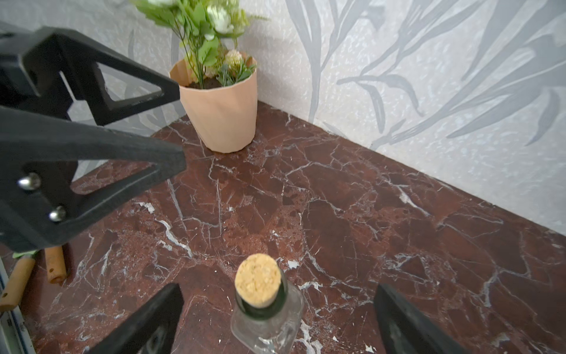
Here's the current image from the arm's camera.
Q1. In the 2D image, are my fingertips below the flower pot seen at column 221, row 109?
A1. Yes.

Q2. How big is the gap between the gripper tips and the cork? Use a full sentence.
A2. The straight-line distance between the gripper tips and the cork is 1.2 centimetres.

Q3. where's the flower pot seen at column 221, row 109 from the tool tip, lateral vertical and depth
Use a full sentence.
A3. Seen from the gripper's frame, the fingertips reach the flower pot by moving 12.4 centimetres left, 1.9 centimetres up and 38.5 centimetres forward.

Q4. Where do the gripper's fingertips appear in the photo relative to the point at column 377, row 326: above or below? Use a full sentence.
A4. In the photo, the gripper's fingertips are above the point at column 377, row 326.

